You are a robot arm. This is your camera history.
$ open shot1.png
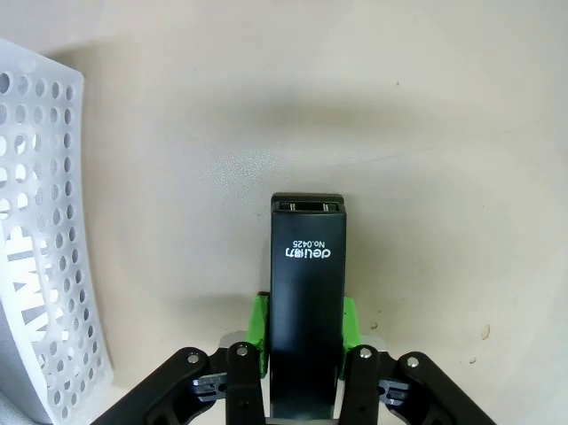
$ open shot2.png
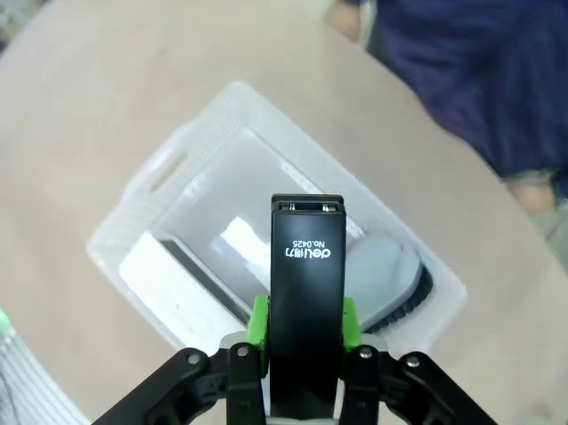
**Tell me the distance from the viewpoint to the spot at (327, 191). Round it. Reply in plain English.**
The spot at (327, 191) sits about 32 centimetres away.

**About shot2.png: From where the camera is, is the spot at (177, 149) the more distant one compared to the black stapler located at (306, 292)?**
Yes

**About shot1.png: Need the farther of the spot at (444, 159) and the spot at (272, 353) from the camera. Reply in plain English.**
My answer is the spot at (444, 159).

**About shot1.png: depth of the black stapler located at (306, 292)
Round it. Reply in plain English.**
11 centimetres or so.

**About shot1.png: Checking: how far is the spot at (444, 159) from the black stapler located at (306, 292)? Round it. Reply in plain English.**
Just about 9 centimetres.

